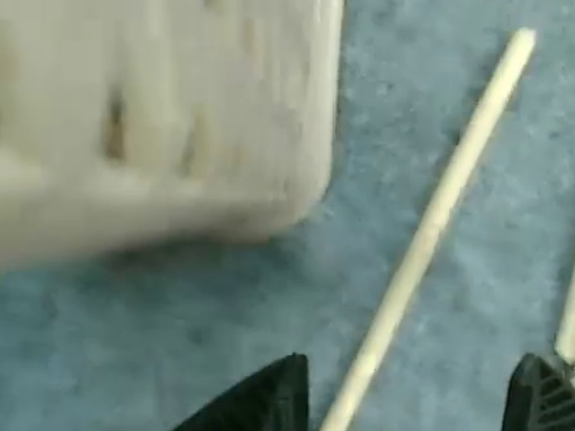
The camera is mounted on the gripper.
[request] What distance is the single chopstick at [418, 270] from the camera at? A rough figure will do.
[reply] approx. 15 cm
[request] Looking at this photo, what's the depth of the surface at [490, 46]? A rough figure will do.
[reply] approx. 14 cm
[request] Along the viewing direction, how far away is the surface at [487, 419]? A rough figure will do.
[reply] approx. 15 cm
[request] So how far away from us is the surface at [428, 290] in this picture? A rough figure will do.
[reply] approx. 15 cm
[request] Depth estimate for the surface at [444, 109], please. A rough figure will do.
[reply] approx. 14 cm
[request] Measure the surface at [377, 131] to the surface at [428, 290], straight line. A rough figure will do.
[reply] approx. 4 cm
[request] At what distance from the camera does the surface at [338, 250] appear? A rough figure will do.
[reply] approx. 15 cm
